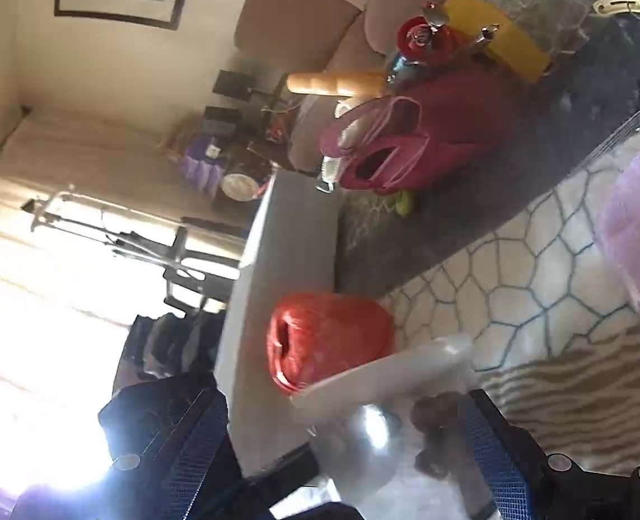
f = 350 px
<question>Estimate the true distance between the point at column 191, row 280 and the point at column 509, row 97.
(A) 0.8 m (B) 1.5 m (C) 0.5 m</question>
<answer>(B) 1.5 m</answer>
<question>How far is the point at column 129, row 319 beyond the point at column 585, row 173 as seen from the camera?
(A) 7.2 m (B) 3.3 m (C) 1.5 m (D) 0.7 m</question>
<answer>(C) 1.5 m</answer>
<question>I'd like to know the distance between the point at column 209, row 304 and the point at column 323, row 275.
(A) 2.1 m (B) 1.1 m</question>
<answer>(B) 1.1 m</answer>
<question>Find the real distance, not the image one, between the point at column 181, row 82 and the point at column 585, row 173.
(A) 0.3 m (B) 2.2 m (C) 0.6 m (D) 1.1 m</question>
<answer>(B) 2.2 m</answer>
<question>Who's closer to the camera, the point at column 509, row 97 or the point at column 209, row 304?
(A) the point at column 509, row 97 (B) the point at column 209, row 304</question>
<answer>(A) the point at column 509, row 97</answer>
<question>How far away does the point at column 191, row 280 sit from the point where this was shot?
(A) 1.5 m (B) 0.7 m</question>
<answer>(A) 1.5 m</answer>
